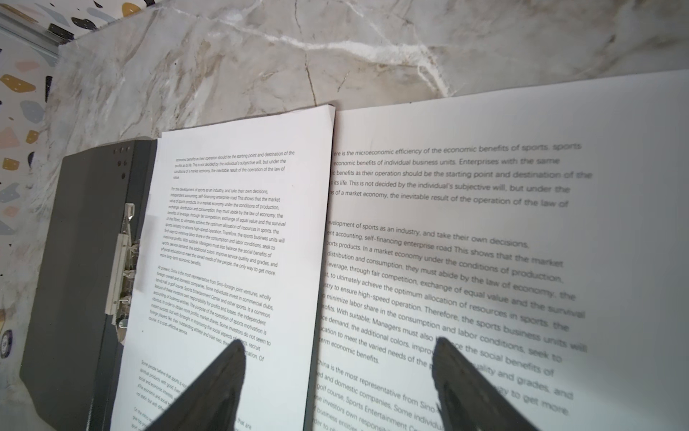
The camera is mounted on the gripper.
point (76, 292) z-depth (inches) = 11.4
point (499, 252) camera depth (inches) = 4.7
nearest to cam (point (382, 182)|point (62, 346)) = point (382, 182)
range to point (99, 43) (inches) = 15.0
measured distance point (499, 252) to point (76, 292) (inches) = 17.3
